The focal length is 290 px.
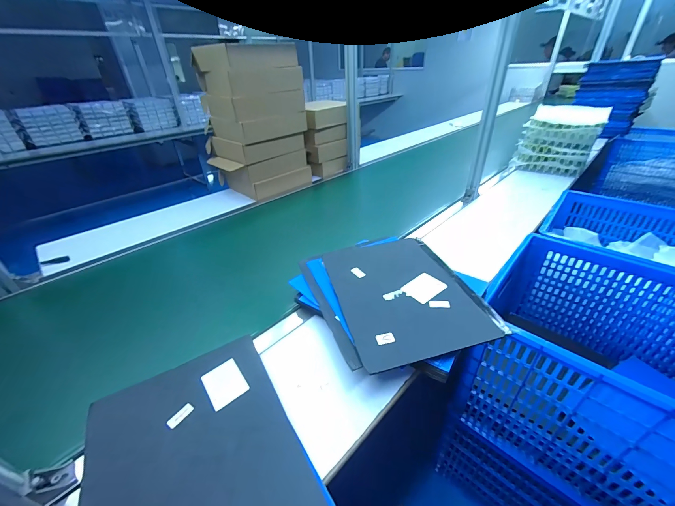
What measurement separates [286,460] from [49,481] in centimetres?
32.8

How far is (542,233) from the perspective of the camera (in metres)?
0.91

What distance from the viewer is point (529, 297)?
1010mm

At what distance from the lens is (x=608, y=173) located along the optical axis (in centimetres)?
207.9

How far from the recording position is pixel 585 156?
130.8 cm

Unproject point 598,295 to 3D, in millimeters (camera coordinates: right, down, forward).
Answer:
(787, 130, 867)

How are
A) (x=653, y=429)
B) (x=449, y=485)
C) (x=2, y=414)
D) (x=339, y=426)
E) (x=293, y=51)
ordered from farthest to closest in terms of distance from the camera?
(x=293, y=51), (x=449, y=485), (x=2, y=414), (x=653, y=429), (x=339, y=426)

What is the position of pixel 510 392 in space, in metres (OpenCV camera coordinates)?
(0.416, 0.335, 0.690)

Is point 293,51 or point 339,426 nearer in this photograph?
point 339,426

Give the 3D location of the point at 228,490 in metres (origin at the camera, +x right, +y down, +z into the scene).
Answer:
(-0.144, 0.314, 0.378)

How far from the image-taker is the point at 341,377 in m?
0.53

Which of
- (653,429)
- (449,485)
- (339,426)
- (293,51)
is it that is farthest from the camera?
(293,51)

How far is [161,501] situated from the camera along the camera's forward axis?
36.6 centimetres

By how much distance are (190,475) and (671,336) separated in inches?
47.19

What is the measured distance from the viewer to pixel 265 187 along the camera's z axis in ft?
4.26

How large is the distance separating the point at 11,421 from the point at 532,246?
1.59 metres

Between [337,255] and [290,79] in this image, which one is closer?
[337,255]

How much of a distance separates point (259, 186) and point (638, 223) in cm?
149.6

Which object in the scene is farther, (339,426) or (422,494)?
(422,494)

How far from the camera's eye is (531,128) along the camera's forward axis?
137.3 cm

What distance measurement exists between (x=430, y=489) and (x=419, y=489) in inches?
1.58

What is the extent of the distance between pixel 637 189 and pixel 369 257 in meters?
2.37

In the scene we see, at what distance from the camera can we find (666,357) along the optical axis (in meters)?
0.82
